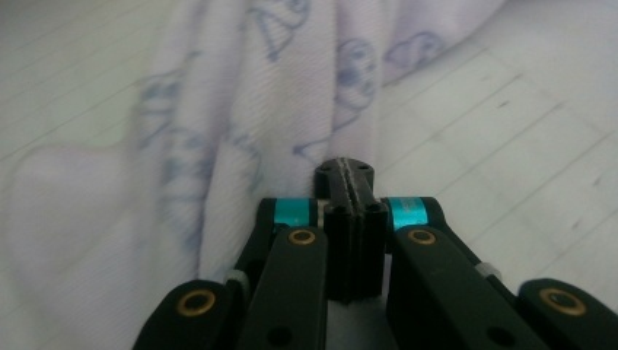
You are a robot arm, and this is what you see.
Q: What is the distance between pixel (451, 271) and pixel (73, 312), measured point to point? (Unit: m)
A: 0.131
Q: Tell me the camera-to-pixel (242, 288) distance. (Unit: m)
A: 0.064
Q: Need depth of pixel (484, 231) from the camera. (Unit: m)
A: 0.110
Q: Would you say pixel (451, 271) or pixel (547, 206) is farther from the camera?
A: pixel (547, 206)
